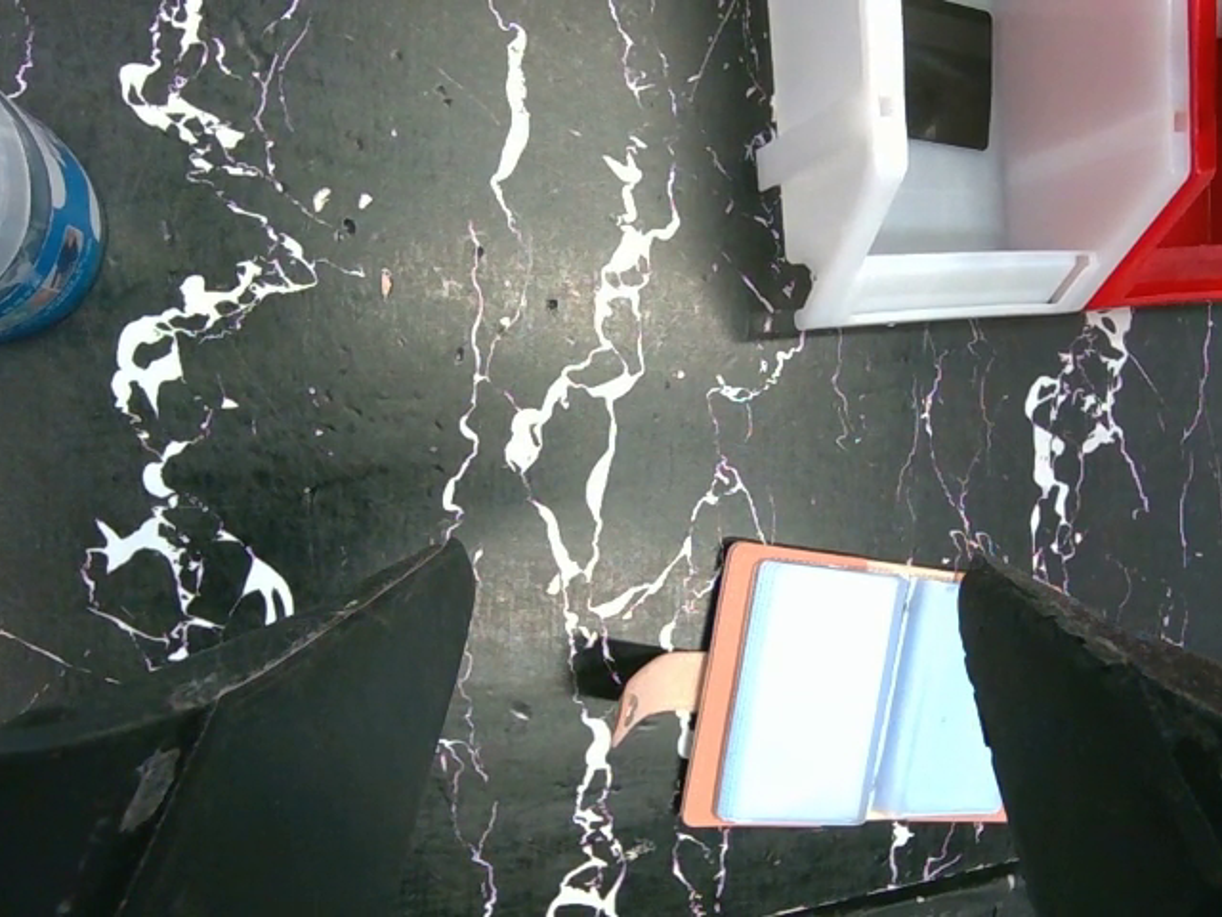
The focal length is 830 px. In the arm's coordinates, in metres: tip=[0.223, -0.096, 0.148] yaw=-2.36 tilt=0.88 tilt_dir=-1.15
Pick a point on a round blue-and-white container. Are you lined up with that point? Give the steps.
Round blue-and-white container: pixel (14, 214)
Going straight down, the gripper lands at: (551, 494)
Gap right in the picture ≈ -0.123 m
Gap up in the picture ≈ 0.067 m
Picture right, in the arm's axes = (cos(yaw), sin(yaw)) = (cos(-2.36), sin(-2.36)) = (-0.710, -0.704)
Picture up, in the arm's axes = (-sin(yaw), cos(yaw)) = (0.704, -0.710)
Move = gap right × picture right + gap up × picture up = -0.123 × (-0.710, -0.704) + 0.067 × (0.704, -0.710) = (0.134, 0.039) m
Goal = tip + move = (0.223, -0.096) + (0.134, 0.039) = (0.357, -0.057) m
Length of the move = √(0.134² + 0.039²) = 0.140 m
Lined up (within 0.02 m)? 0.140 ≥ 0.02, so no
